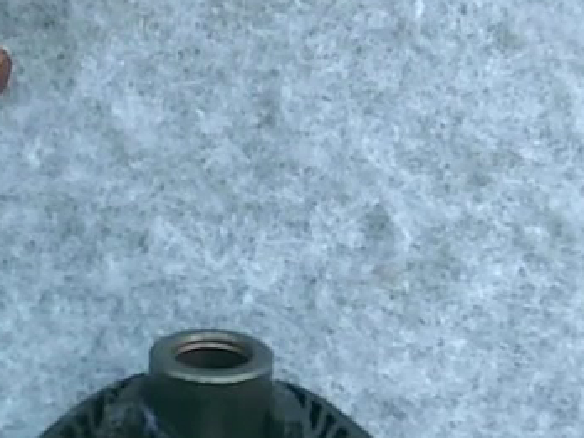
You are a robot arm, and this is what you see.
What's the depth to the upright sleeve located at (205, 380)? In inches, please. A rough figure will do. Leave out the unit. 4
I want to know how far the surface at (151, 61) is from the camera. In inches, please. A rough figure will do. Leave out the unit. 5
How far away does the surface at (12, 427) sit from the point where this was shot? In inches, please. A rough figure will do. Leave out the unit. 5
